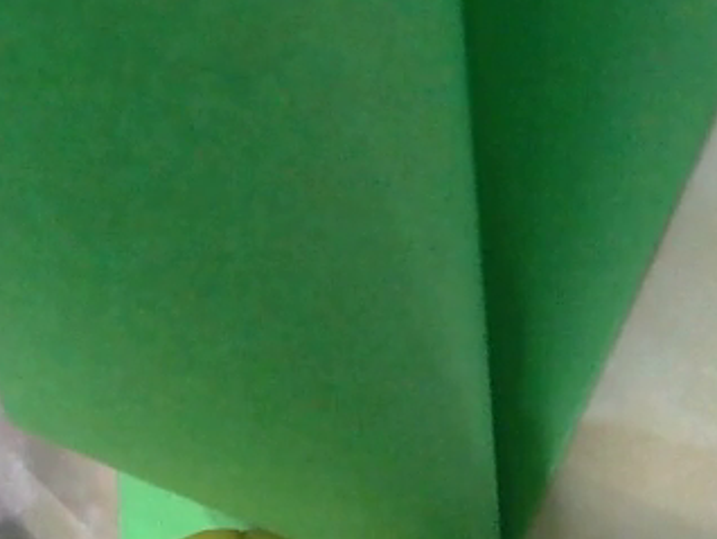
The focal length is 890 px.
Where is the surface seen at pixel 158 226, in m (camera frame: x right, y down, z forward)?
(-0.015, -0.003, 0.064)

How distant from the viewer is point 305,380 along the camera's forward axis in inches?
2.64

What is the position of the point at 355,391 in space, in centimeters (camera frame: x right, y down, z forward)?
(0.0, 0.9, 6.7)

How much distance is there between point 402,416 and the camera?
67 mm

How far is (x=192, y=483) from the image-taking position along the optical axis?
7.7 centimetres

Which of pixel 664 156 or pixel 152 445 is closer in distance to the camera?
pixel 664 156

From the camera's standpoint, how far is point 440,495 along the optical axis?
0.07m

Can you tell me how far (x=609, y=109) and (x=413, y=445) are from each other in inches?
1.13

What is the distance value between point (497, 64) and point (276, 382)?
28mm

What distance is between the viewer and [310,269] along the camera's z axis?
63 mm

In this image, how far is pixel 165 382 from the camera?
70 millimetres

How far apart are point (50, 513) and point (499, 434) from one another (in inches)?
4.44

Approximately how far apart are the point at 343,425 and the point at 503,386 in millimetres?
12

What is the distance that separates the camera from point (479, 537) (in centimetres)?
7.1

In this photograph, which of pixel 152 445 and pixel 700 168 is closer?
pixel 700 168

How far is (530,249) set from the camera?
60mm

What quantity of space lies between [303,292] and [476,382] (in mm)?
14

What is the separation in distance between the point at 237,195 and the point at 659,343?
1.13 inches

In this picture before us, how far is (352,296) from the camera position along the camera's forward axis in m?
0.06

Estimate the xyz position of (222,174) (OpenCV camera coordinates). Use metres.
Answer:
(-0.010, -0.007, 0.062)
